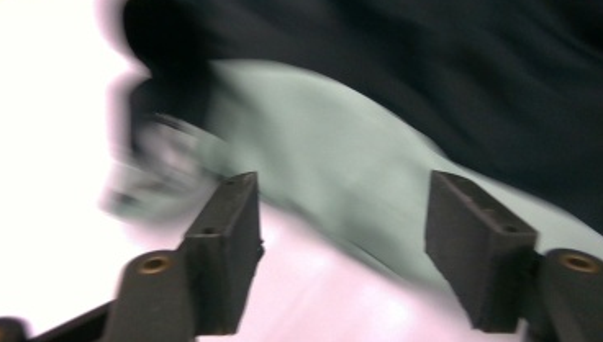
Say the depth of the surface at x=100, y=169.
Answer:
8.1 inches
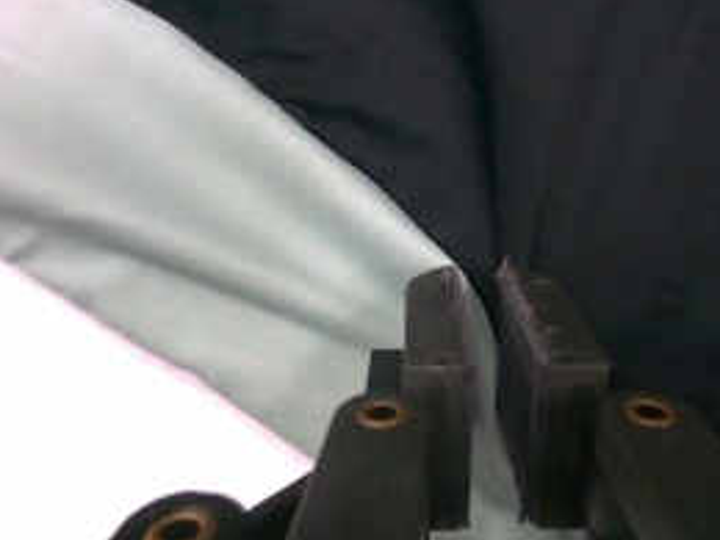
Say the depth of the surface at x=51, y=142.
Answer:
4.1 inches
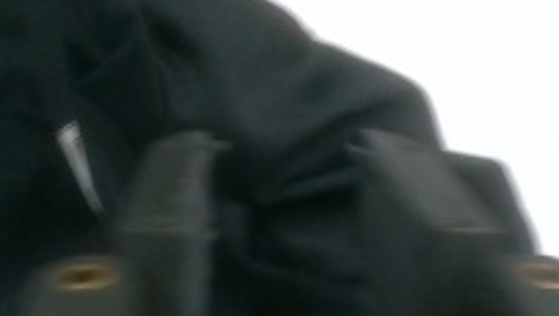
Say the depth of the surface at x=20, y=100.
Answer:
7.9 inches
